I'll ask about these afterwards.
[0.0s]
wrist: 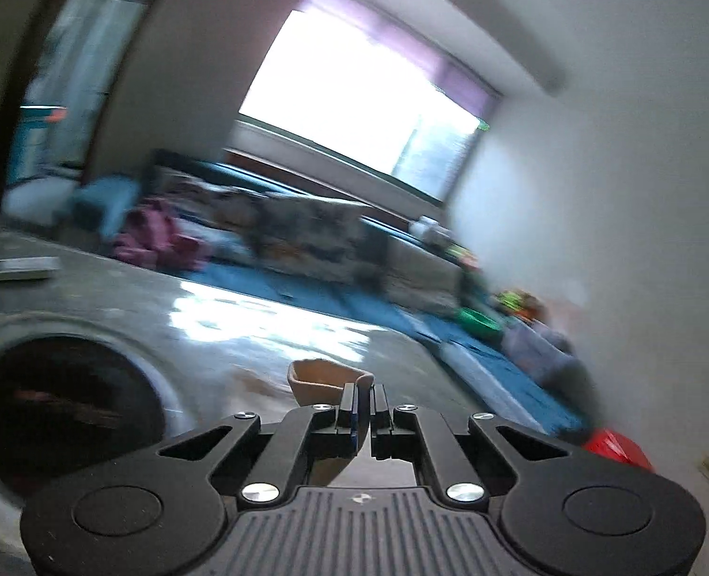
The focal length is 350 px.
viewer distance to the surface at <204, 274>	1.28 m.
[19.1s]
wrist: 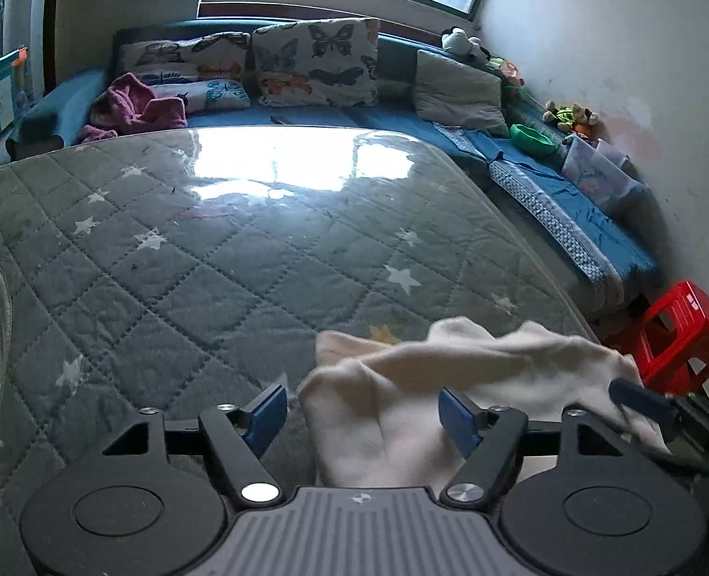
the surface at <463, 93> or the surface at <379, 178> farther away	The surface at <463, 93>.
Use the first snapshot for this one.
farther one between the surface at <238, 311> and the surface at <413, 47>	The surface at <413, 47>.
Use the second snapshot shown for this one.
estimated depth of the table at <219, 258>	0.23 m.
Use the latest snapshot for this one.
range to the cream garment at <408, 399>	0.15 m.
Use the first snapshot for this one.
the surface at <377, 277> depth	2.14 m.
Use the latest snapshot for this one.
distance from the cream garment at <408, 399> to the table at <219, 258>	0.16 m.
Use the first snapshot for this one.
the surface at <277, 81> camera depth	2.16 m.
